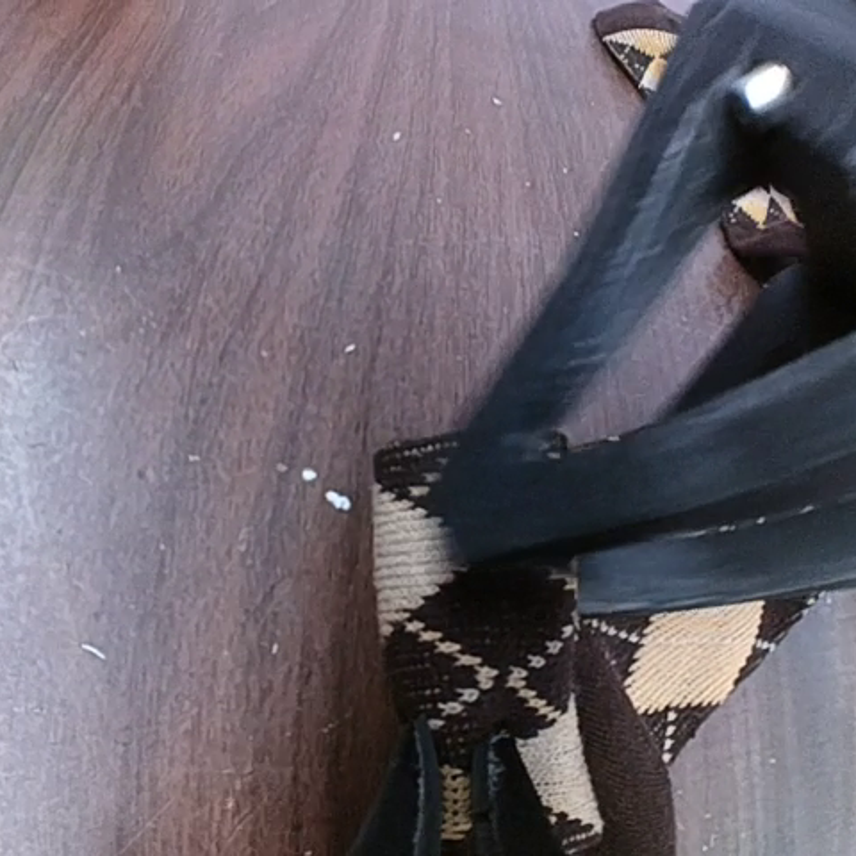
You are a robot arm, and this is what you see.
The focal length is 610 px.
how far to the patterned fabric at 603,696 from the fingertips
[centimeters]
The patterned fabric at 603,696 is 3.0 cm away.
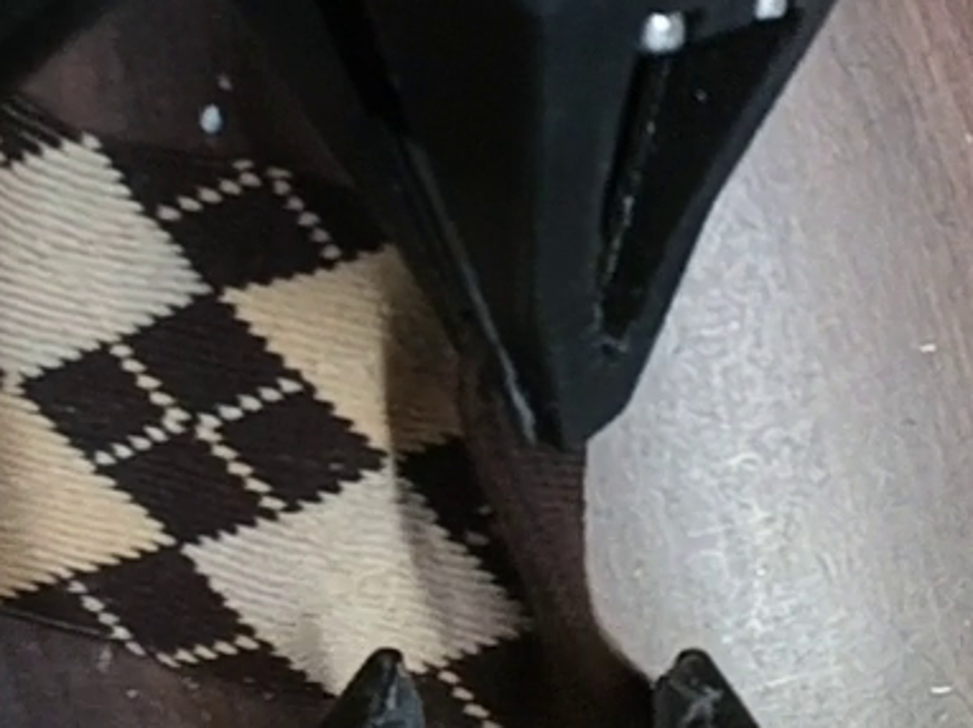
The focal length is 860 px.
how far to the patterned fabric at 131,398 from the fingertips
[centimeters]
The patterned fabric at 131,398 is 6.9 cm away.
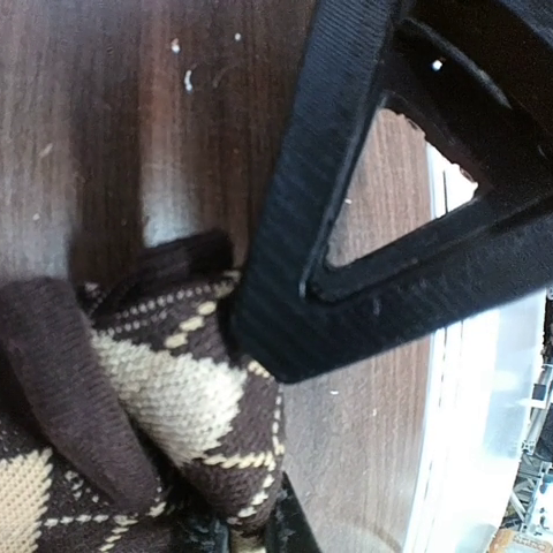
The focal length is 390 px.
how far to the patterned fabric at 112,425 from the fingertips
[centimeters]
The patterned fabric is 5.1 cm away.
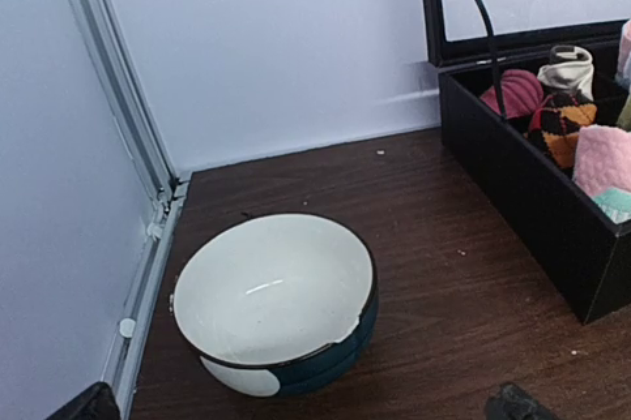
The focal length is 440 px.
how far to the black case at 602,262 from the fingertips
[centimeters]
The black case is 19.6 cm away.
